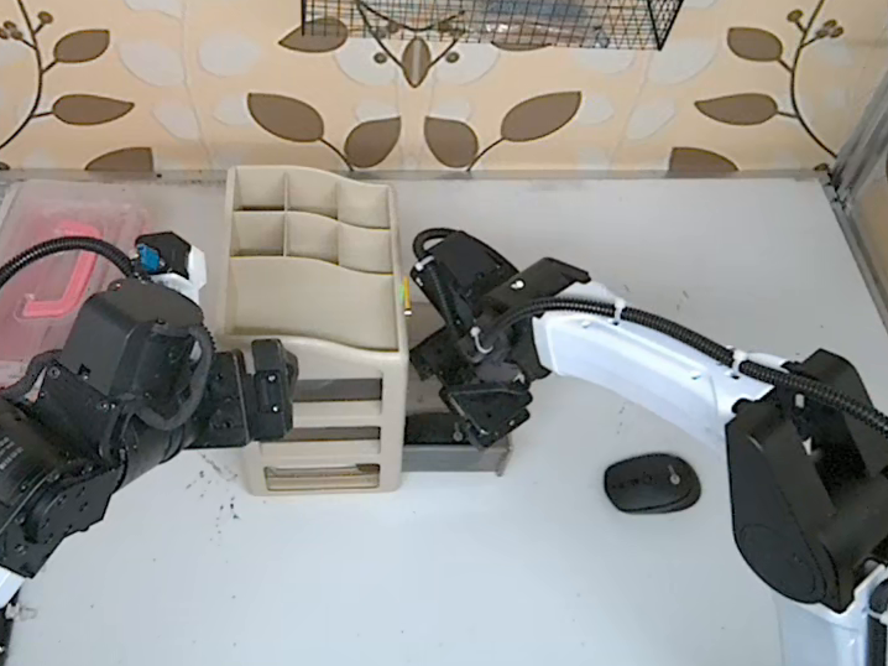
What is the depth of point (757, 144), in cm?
122.0
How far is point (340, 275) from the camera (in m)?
0.803
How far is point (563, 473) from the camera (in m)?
0.945
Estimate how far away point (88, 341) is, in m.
0.486
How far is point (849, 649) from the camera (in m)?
0.571
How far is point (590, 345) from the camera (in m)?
0.636
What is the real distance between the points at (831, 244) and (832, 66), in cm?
22.5
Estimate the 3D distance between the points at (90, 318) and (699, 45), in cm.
88.2
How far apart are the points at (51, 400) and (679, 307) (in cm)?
82.0
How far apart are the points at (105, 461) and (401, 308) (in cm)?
34.8
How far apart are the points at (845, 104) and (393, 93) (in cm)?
58.7
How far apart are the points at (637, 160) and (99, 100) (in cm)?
72.3
